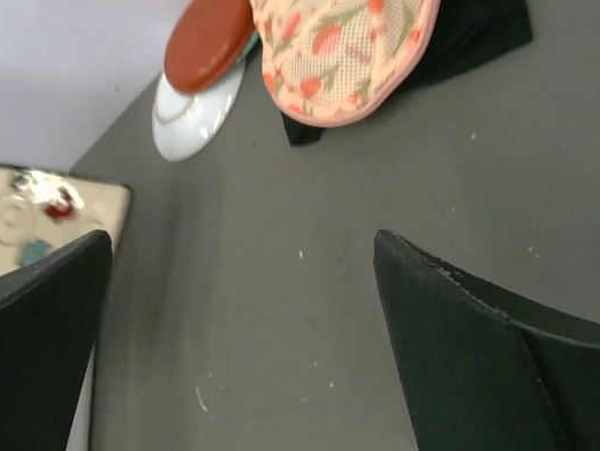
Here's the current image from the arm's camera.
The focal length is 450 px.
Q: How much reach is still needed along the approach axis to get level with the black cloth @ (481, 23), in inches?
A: 7.6 inches
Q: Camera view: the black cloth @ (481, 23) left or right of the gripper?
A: right
